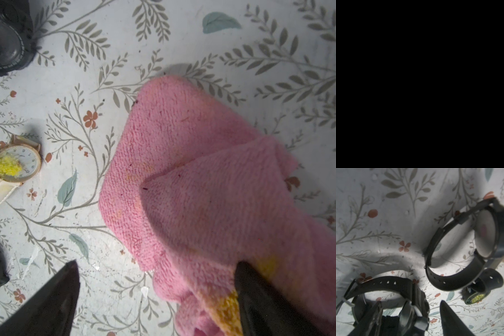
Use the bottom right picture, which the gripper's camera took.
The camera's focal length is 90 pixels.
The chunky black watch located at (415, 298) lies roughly 1.5 cm from the fingertips.
